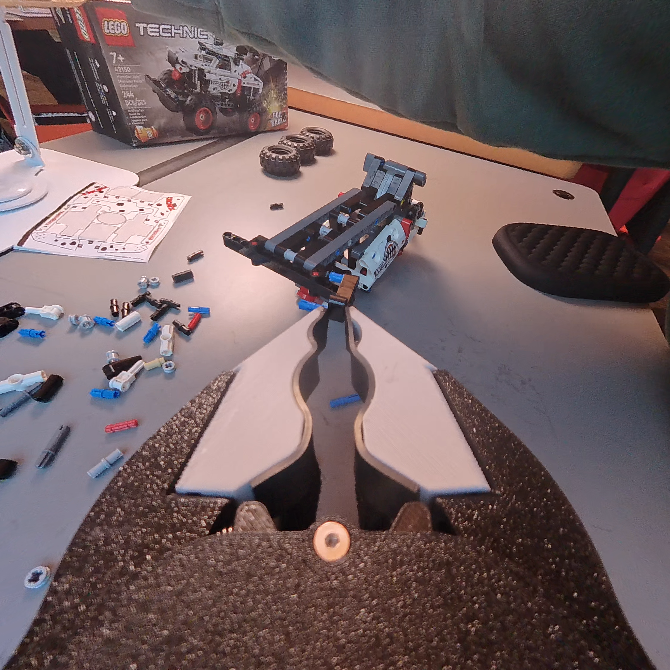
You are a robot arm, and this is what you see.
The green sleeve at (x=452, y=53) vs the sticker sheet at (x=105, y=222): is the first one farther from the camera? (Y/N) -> N
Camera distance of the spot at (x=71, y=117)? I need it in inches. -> 66.2
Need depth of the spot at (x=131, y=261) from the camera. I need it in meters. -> 0.284
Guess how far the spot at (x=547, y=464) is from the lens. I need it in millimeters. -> 195
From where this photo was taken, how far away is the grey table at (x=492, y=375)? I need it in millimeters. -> 241
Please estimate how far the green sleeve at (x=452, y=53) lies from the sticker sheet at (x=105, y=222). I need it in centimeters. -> 33.2
